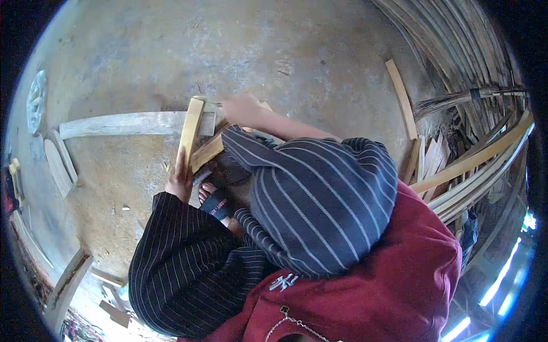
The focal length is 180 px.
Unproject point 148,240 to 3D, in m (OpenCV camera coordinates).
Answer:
(-0.252, 0.134, 0.275)

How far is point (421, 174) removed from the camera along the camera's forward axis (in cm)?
72.9

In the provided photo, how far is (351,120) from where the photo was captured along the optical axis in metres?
0.62

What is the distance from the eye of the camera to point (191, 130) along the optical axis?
417 millimetres

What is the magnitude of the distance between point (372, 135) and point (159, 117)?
80.9cm

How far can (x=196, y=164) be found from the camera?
0.50m

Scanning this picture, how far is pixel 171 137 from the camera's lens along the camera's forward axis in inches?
18.74

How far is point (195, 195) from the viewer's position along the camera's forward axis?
0.54 metres

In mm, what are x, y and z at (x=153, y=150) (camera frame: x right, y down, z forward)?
(-387, -80, 473)

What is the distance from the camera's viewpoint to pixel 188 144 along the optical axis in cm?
42.9

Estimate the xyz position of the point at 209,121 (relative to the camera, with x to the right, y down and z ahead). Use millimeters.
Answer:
(-169, -146, 438)

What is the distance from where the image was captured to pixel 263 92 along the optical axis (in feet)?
1.63

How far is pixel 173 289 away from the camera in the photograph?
10.00 inches

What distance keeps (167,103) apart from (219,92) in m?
0.17
